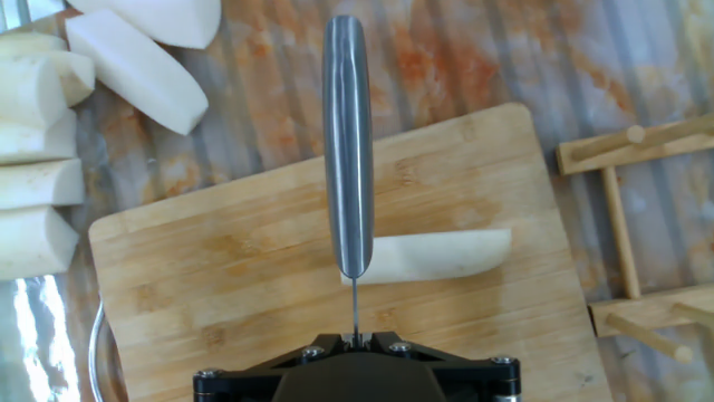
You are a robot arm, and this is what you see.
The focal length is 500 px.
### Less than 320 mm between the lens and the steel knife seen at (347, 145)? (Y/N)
Y

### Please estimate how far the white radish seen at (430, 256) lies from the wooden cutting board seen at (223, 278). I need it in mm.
about 153 mm

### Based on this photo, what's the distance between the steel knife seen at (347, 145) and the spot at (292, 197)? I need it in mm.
about 214 mm

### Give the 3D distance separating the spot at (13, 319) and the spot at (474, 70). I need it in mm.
about 414 mm

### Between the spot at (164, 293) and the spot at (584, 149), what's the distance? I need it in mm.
about 313 mm

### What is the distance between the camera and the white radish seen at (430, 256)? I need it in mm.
about 335 mm

